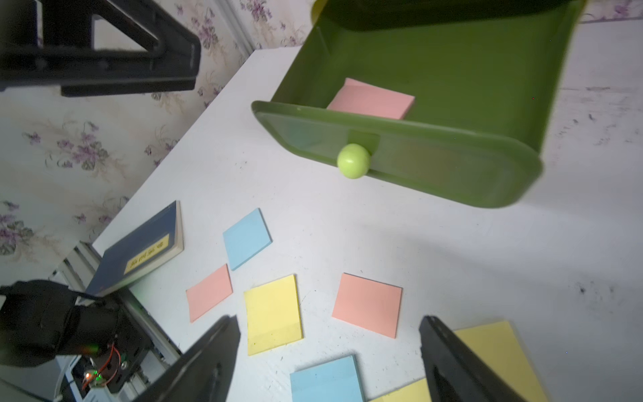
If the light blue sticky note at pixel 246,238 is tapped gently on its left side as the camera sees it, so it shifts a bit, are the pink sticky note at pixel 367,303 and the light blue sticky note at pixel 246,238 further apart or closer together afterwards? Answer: Closer together
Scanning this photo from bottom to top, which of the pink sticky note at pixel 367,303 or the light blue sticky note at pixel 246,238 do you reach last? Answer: The light blue sticky note
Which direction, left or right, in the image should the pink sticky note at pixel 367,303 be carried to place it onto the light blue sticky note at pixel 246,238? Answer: Left
